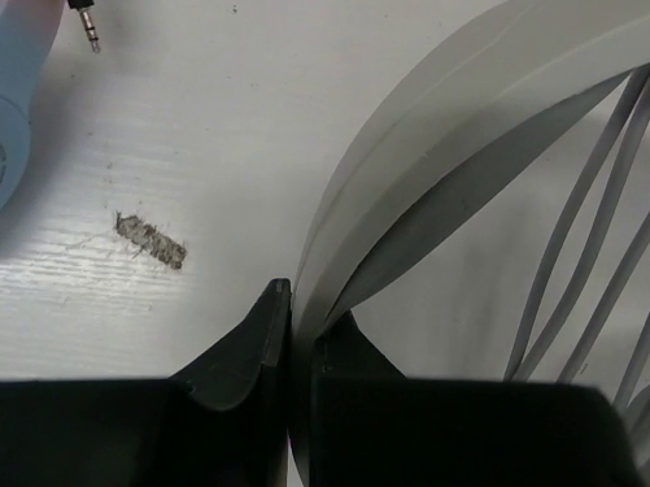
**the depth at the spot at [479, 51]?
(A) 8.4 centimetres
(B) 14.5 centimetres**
(A) 8.4 centimetres

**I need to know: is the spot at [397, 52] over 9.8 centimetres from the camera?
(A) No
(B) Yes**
(B) Yes

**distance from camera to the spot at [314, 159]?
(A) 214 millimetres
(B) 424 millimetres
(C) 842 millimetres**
(A) 214 millimetres

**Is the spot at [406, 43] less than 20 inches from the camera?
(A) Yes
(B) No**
(A) Yes

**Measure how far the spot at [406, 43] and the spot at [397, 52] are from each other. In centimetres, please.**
0.6 centimetres

